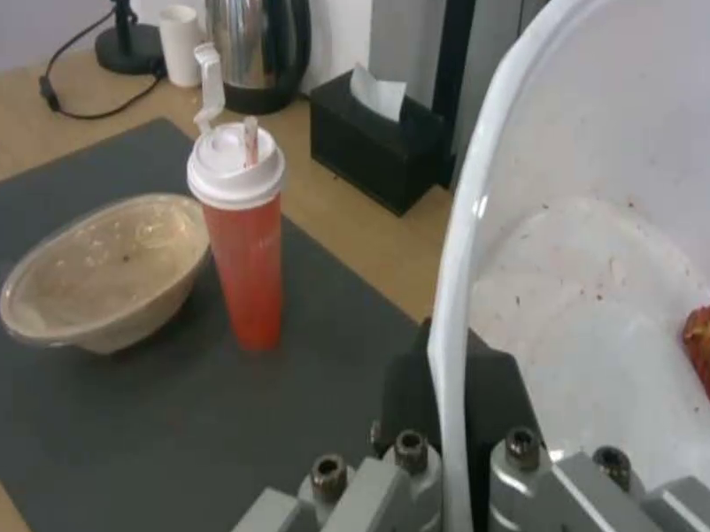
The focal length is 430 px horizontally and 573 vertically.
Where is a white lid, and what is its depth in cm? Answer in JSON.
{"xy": [220, 180], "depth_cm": 38.6}
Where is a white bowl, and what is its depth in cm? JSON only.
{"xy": [111, 277], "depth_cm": 51.9}
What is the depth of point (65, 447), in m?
0.42
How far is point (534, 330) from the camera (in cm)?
18.2
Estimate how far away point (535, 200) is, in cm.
17.5
